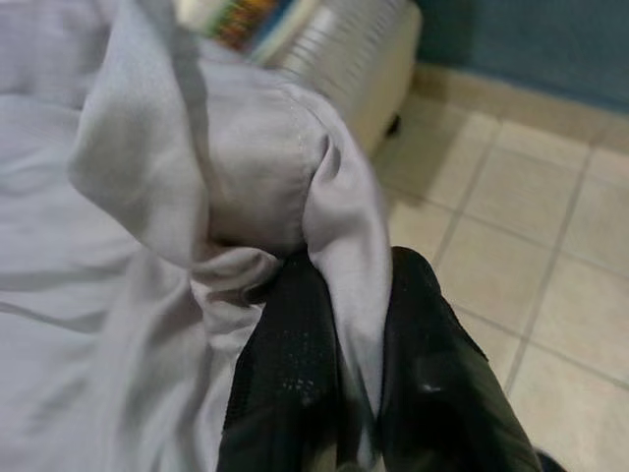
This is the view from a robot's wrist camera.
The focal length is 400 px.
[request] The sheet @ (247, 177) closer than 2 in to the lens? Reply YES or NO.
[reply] NO
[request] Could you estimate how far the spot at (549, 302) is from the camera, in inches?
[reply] It's 30.0 in away.
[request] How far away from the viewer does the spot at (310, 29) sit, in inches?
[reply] About 18.2 in.
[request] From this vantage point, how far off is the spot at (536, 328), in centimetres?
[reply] It's roughly 74.0 cm from the lens.
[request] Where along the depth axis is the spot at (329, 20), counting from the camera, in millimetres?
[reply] Estimated at 485 mm.
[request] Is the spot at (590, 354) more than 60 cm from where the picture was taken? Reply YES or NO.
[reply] YES
